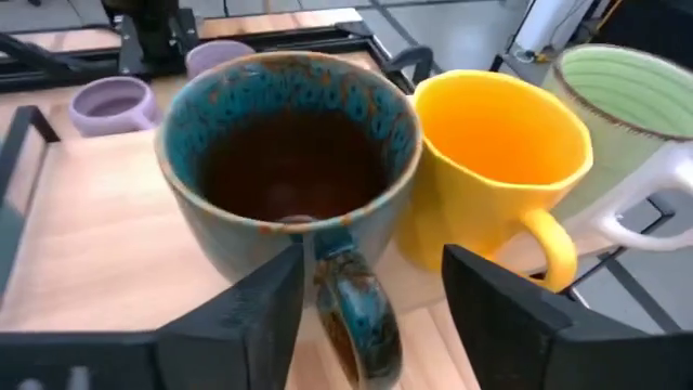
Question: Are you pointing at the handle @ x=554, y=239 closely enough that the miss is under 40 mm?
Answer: No.

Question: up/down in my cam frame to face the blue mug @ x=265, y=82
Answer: Up.

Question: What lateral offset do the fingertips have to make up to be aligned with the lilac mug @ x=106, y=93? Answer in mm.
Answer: 277 mm left.

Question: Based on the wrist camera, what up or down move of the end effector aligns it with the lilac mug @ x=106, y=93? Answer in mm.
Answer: 27 mm up.

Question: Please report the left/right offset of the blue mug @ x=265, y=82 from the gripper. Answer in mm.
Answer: 46 mm left.

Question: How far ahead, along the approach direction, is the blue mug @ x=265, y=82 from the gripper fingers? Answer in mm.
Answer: Approximately 73 mm.

